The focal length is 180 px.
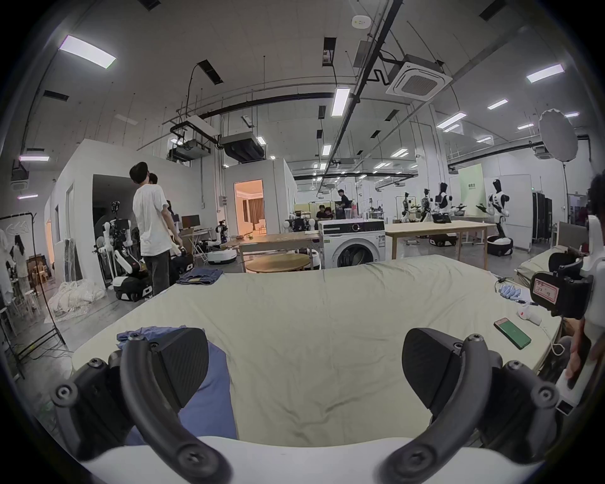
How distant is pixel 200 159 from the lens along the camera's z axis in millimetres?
5368

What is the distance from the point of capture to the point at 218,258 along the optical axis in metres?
3.706

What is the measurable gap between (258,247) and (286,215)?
487.6 cm

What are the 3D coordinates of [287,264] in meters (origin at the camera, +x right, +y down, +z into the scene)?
(-0.163, 0.237, 1.891)

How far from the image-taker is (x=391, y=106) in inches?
211.02

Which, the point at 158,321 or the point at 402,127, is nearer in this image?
the point at 158,321

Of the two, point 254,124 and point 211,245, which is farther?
point 254,124

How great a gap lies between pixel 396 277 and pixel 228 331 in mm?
848

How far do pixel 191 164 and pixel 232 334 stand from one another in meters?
6.911

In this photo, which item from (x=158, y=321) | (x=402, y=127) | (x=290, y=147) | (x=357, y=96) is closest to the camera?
(x=158, y=321)

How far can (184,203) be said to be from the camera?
487.3 cm

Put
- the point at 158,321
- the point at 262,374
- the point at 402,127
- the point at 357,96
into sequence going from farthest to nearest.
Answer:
1. the point at 402,127
2. the point at 357,96
3. the point at 158,321
4. the point at 262,374

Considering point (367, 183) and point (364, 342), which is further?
point (367, 183)

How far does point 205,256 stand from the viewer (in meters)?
4.017

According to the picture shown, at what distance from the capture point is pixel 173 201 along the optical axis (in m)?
4.376

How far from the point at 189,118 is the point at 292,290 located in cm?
437.6

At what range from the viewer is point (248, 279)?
1104mm

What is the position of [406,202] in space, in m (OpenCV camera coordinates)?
(3.922, -1.502, 5.949)

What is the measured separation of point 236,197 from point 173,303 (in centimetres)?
632.5

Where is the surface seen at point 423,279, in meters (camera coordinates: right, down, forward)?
(0.638, 0.194, 0.803)

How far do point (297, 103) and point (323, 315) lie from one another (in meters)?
7.220

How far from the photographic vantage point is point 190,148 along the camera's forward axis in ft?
14.291

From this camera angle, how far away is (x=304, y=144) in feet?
25.723
